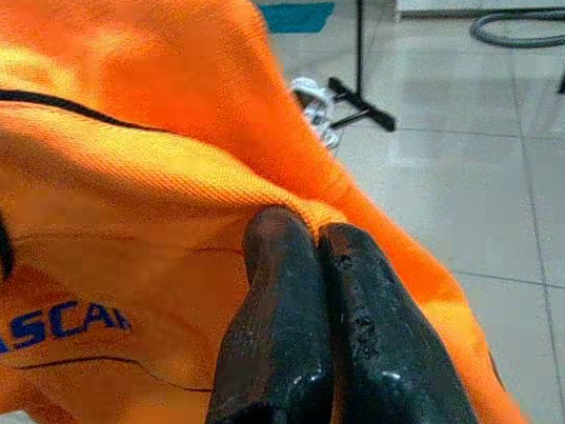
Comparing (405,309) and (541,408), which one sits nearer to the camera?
(405,309)

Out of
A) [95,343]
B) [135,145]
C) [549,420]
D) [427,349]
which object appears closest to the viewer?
[427,349]

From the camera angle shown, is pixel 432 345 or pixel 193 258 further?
pixel 193 258

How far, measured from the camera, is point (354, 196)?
0.13 meters

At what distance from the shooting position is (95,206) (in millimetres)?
105

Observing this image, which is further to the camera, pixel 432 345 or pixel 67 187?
pixel 67 187

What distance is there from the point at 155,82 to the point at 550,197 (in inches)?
43.18

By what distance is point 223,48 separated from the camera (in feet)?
0.35

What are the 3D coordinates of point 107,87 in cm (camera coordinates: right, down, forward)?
(-4.8, -3.4, 11.5)

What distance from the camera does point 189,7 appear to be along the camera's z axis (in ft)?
0.34

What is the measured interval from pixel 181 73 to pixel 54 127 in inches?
1.35

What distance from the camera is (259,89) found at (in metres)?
0.11

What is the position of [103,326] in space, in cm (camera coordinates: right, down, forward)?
(-7.8, 5.0, 18.4)

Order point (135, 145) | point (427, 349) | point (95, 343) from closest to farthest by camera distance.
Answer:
point (427, 349) < point (135, 145) < point (95, 343)

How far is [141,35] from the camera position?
0.363 ft

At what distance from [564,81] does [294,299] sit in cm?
142.6

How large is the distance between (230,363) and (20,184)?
0.268 feet

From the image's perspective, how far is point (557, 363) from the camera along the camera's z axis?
0.78m

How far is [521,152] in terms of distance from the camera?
1079mm

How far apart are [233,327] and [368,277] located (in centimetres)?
2.4

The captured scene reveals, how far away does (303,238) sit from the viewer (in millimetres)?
81

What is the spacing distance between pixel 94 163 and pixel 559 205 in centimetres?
110.8

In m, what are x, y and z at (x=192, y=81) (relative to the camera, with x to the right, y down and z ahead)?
(-0.024, -0.035, 0.112)
